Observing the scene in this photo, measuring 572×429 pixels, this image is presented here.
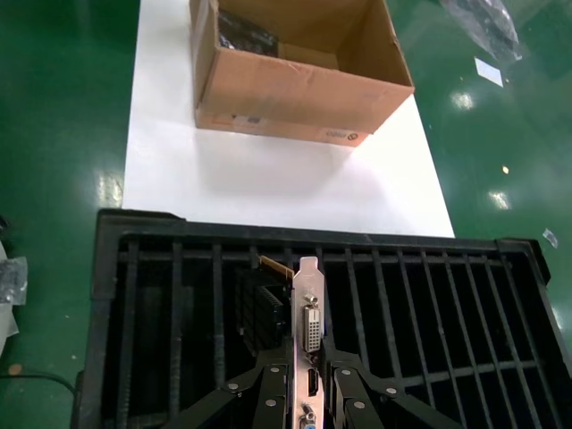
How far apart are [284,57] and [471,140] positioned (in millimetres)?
1819

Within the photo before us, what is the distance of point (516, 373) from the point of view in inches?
17.78

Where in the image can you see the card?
(308,322)

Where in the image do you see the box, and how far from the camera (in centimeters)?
(287, 89), 49.2 centimeters

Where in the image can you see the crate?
(430,313)

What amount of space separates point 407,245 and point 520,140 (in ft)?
8.099

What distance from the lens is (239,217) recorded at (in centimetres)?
51.6

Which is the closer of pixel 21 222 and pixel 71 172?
pixel 21 222

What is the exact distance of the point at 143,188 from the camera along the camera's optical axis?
473mm

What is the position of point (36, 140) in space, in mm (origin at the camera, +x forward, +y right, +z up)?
(1124, -817, 247)

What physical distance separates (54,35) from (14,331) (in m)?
1.113

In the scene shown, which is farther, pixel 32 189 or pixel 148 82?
pixel 32 189

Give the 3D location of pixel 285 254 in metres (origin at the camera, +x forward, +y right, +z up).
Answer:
(0.385, -0.003, -0.041)

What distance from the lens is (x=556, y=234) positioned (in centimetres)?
210.3

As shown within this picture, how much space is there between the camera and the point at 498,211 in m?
1.955

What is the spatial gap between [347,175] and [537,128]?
2.622m

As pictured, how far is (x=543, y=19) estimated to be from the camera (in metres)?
3.412

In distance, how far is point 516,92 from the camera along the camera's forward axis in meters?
2.611

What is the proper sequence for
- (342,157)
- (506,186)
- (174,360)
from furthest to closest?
1. (506,186)
2. (342,157)
3. (174,360)

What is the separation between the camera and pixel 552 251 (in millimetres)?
2022

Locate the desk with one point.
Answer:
(268, 188)
